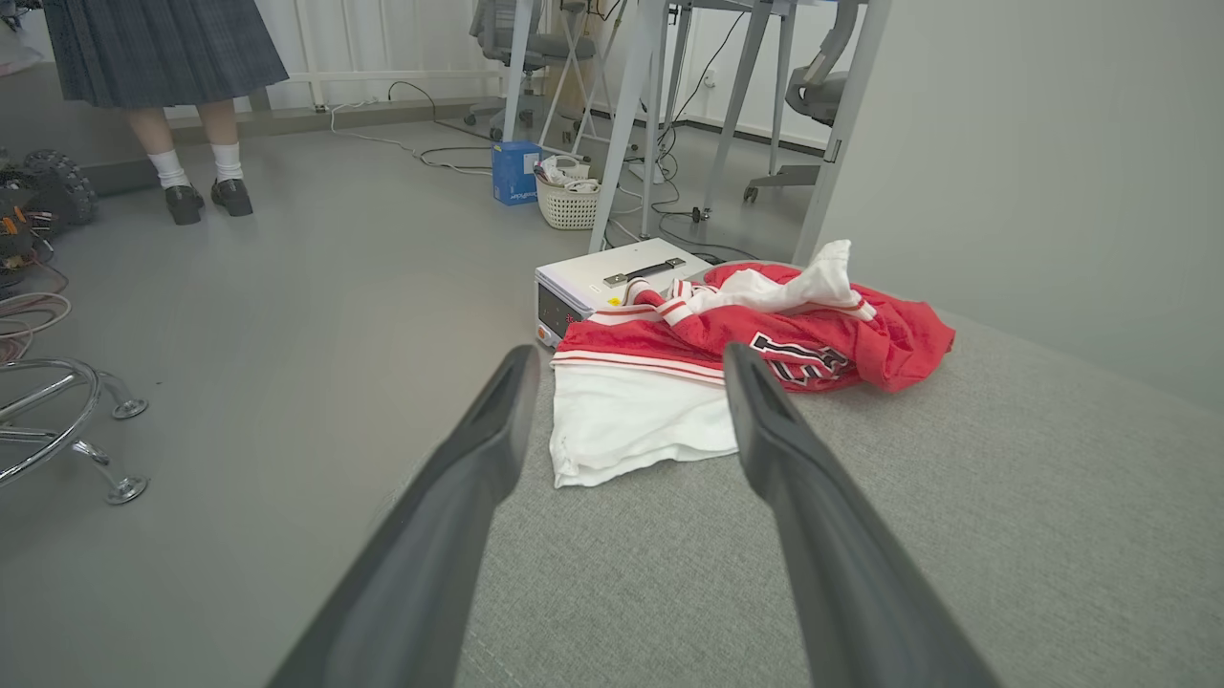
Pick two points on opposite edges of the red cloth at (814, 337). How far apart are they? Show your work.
Real size ≈ 28.4 cm
Edges: (566, 333), (952, 340)
Size in pixels = √((952 - 566)² + (340 - 333)²) = 386 px
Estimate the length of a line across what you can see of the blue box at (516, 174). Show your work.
Real size ≈ 20.5 cm
Edges: (516, 140), (516, 204)
Size in pixels = 204 - 140 = 64 px
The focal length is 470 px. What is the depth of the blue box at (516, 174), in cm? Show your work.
Depth = focal length · real size / size in pixels = 470 · 20.5 / 64 = 150.5 cm
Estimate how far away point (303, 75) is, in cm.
215.8
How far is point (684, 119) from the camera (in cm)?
294.5
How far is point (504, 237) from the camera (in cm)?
143.3
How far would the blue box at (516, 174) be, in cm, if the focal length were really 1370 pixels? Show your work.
Depth = focal length · real size / size in pixels = 1370 · 20.5 / 64 = 438.8 cm
